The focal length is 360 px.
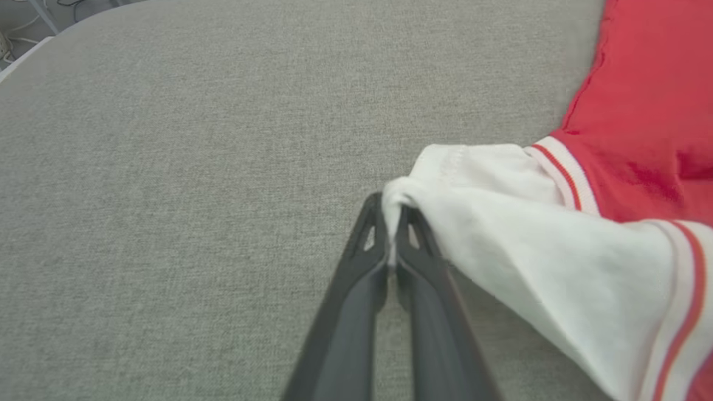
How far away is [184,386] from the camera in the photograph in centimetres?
13.4

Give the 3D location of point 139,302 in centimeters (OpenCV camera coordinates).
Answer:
(-8.9, 4.2, 15.2)

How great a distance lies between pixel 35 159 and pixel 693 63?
396 millimetres

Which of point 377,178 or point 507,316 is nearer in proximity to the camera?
point 507,316

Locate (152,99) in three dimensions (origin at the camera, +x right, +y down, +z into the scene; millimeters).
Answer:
(-130, -64, 230)

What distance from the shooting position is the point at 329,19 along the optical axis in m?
0.271

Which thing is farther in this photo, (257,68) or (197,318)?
(257,68)

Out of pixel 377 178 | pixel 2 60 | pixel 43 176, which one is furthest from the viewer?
pixel 2 60

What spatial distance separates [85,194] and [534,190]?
8.54 inches

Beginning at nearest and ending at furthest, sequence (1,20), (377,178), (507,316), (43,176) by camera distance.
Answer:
(507,316) < (377,178) < (43,176) < (1,20)

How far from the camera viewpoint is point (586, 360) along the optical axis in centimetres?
10.7

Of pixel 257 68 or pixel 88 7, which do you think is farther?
pixel 88 7

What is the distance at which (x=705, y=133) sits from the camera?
15.9cm

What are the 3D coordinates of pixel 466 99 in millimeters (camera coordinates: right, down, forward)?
(63, -59, 200)

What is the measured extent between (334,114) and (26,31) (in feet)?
4.677

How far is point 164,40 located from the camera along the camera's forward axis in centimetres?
27.9

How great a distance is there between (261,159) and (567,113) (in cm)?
16.4

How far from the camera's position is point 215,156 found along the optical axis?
0.633 feet

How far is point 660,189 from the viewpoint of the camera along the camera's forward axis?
151 millimetres

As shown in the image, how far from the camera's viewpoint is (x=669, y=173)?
149 mm

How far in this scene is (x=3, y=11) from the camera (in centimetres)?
117.2

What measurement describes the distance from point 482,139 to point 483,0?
0.541ft

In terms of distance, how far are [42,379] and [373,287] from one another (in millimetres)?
146
